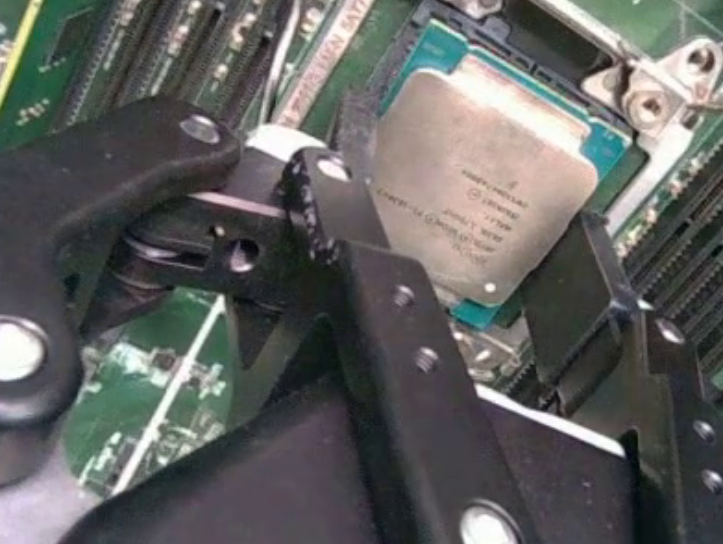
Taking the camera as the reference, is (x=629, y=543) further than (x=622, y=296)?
No

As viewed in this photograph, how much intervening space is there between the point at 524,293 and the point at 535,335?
0.56 inches

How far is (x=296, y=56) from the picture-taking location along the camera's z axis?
14.6 cm

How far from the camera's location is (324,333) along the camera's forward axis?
91mm

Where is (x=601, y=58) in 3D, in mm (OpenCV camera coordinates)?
(48, -43, 142)

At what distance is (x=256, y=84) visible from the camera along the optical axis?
14.9 centimetres

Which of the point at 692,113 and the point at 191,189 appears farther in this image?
the point at 692,113

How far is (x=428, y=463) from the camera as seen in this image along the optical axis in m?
0.065

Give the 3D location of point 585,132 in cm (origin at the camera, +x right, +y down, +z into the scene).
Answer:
(4.5, -2.8, 14.2)

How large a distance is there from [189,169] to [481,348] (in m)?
0.099

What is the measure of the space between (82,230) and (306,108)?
80 mm

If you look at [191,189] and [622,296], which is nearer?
[191,189]

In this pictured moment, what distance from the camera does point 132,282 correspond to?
0.326ft

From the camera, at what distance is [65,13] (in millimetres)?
125

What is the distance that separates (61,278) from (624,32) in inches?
4.51

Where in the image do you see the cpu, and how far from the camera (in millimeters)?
(483,178), 140 millimeters

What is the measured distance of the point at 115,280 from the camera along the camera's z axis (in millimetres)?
99

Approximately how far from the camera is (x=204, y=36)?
144 mm
